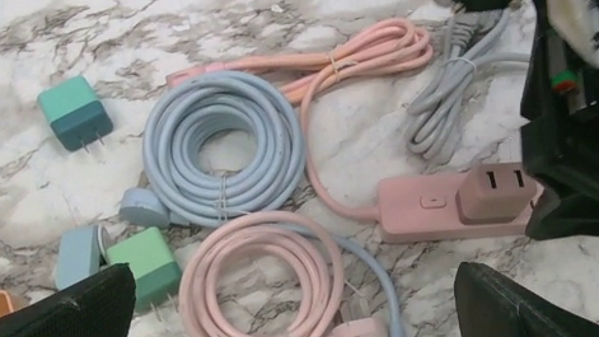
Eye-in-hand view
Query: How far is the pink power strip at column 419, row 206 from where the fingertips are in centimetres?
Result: 26 centimeters
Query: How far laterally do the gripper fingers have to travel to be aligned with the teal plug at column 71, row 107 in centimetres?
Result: left 18 centimeters
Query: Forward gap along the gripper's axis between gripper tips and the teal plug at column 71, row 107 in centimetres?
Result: 25 centimeters
